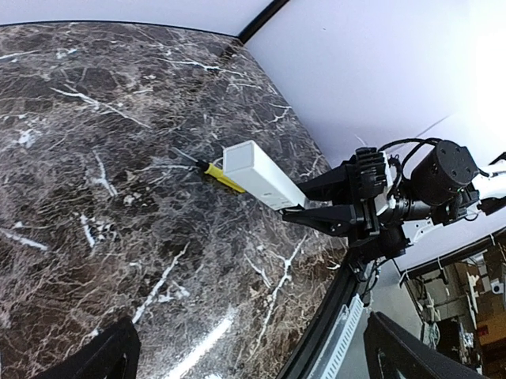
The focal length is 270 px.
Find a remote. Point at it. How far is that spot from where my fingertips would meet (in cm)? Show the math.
Where the fingertips would meet: pixel (253, 334), depth ≈ 9.2 cm
Remote: pixel (257, 174), depth ≈ 21.5 cm
Forward = object depth - fingertip depth = 21.5 - 9.2 = 12.3 cm
Right of the fingertips ≈ 0.6 cm
Down from the fingertips ≈ -6.7 cm
Total distance = sqrt(forward^2 + right^2 + down^2) = sqrt(12.3^2 + 0.6^2 + (-6.7)^2) = 14.0 cm
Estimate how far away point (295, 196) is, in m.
0.278
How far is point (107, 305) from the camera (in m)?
0.247
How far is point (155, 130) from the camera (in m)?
0.402
